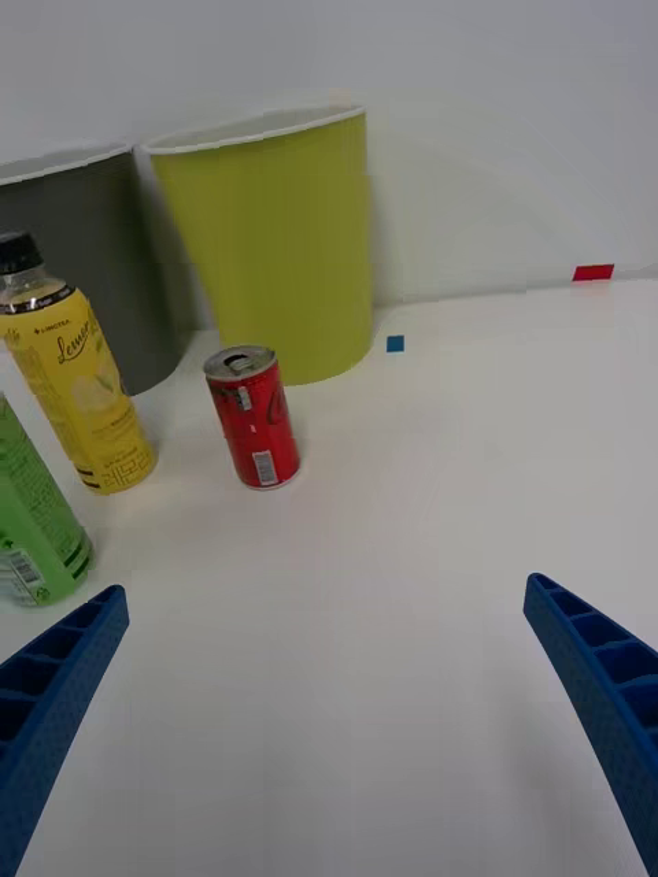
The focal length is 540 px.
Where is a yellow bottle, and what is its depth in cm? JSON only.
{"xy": [77, 388], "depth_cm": 39.4}
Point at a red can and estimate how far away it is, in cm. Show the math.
Pixel: (252, 417)
Opposite edges: (236, 347), (269, 488)
Apparent size = √((269 - 236)² + (488 - 347)²) = 145 px
Physical size ≈ 11.1 cm
Distance from the camera = focal length · physical size / apparent size = 540 · 11.1 / 145 = 41.3 cm
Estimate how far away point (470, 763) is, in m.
0.248
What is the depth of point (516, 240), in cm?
62.2
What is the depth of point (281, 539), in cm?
38.1
